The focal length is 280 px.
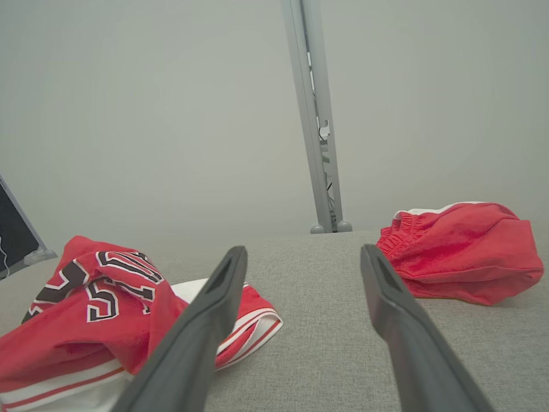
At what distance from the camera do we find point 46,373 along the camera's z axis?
19.6 cm

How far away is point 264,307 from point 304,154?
0.453 metres

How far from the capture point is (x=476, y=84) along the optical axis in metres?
0.521

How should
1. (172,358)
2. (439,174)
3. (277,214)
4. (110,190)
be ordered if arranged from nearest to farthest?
(172,358), (439,174), (277,214), (110,190)

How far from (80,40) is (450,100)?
2.737ft

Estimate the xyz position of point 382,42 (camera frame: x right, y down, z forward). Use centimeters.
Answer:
(21.3, -32.5, 53.6)

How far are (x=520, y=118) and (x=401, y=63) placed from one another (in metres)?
0.269

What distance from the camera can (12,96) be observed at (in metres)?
0.773

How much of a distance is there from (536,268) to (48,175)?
109.7 centimetres

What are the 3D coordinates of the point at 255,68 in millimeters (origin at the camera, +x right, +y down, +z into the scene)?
(-41, -296, 610)

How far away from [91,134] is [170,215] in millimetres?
288

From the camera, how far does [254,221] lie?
0.772 meters

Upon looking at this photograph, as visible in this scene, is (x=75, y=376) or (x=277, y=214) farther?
(x=277, y=214)

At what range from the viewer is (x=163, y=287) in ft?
0.735

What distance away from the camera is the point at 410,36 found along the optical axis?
51.9cm

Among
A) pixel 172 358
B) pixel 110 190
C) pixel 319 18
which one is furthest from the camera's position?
pixel 110 190

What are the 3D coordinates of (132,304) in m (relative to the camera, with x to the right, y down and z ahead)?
(-0.109, 0.075, 0.225)

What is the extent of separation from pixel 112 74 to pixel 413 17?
2.196 ft

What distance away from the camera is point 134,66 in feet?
2.187

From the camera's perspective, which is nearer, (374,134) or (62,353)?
(62,353)

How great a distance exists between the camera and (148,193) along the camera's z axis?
0.812 m

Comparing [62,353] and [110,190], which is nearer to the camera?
[62,353]

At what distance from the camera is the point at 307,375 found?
0.709ft
